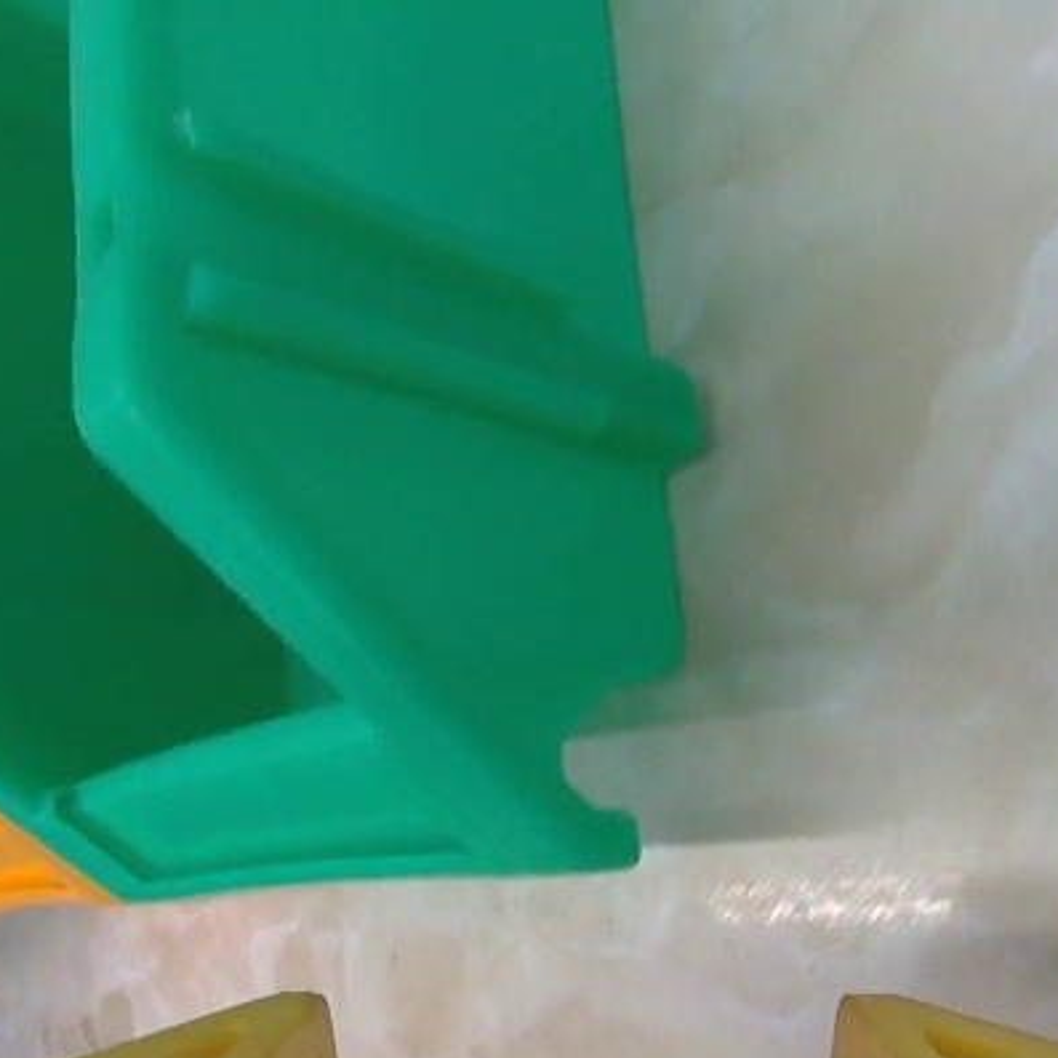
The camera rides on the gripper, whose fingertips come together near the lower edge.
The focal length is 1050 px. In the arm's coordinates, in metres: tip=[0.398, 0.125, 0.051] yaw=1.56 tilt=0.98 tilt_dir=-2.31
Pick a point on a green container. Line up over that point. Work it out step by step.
Green container: at (350, 331)
Going straight down, the gripper lands at: (843, 990)
Error right in the picture ≈ -0.009 m
Error up in the picture ≈ 0.064 m
Picture right, in the arm's axes = (cos(yaw), sin(yaw)) = (cos(1.56), sin(1.56)) = (0.011, 1.000)
Picture up, in the arm's axes = (-sin(yaw), cos(yaw)) = (-1.000, 0.011)
Move = error right * picture right + error up * picture up = -0.009 * (0.011, 1.000) + 0.064 * (-1.000, 0.011) = (-0.064, -0.008) m
Goal = tip + move = (0.398, 0.125) + (-0.064, -0.008) = (0.334, 0.117) m
Distance to move = sqrt((-0.064)^2 + (-0.008)^2) = 0.064 m
Lined up already (within 0.02 m)? 0.064 >= 0.02, so no
